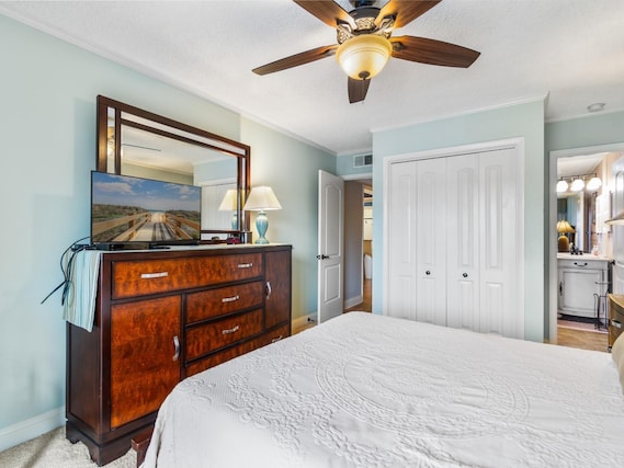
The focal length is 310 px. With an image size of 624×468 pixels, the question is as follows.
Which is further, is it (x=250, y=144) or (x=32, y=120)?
(x=250, y=144)

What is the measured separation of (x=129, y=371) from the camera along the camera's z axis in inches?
70.8

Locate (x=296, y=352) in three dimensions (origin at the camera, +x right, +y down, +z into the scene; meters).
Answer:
(-0.08, 0.59, 1.53)

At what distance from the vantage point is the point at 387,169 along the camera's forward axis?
3.65 m

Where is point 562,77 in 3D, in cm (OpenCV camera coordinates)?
(203, -127, 248)

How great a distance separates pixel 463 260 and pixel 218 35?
2941 millimetres

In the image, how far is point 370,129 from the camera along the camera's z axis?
3759 mm

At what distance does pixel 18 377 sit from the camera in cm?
184

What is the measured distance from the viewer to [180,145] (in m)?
2.64

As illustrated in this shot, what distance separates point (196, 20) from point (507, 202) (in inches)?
118

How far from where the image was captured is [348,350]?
1.57m

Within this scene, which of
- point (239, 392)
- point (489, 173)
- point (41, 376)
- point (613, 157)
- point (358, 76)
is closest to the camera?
point (239, 392)

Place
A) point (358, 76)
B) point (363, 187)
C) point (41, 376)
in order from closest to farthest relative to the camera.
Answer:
point (358, 76) < point (41, 376) < point (363, 187)

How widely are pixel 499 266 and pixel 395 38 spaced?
95.7 inches

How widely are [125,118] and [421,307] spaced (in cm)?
329

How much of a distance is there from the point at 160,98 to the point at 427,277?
310 centimetres

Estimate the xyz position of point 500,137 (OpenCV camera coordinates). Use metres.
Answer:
(1.85, -0.95, 3.01)

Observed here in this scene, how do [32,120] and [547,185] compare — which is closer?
[32,120]

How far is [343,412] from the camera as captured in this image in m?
1.01

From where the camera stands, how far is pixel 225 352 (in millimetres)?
2340

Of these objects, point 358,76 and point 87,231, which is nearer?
point 358,76

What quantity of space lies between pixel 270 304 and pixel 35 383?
5.30 ft

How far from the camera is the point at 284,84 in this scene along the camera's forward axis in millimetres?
2617
